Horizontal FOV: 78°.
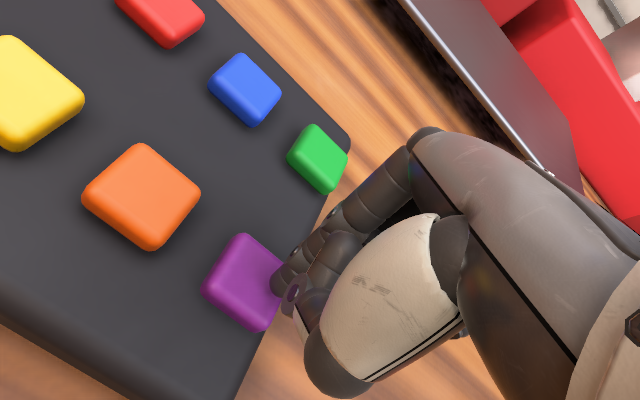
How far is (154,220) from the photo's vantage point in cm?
13.2

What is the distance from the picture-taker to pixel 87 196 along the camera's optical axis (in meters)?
0.124

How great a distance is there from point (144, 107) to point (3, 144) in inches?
2.07

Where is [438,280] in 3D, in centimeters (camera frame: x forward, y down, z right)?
(7.5, 1.5, 2.2)

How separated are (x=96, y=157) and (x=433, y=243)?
0.397 feet

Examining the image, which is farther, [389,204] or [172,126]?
[172,126]

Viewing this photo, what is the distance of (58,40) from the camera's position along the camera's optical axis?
0.148 m

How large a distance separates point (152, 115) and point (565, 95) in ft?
2.279

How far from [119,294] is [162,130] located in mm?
68

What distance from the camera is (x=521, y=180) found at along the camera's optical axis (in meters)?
0.076

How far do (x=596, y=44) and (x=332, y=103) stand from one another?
576mm

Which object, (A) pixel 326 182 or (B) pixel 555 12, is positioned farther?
(B) pixel 555 12

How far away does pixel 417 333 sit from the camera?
0.253 ft

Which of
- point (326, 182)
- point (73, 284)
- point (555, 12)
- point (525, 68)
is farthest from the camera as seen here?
point (555, 12)

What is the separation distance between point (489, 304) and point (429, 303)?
14 mm

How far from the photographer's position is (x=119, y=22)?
0.555 feet

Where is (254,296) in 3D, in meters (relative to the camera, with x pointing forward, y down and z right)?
(0.148, 0.036, -0.024)

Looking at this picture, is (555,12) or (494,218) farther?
(555,12)

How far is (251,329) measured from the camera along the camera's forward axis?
0.489 ft

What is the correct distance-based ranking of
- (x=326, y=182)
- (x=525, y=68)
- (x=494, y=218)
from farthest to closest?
(x=525, y=68)
(x=326, y=182)
(x=494, y=218)

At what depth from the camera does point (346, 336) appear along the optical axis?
84 mm

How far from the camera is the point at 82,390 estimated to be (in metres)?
0.132

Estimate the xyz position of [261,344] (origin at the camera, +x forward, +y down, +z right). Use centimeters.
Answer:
(18.1, 6.6, -2.7)
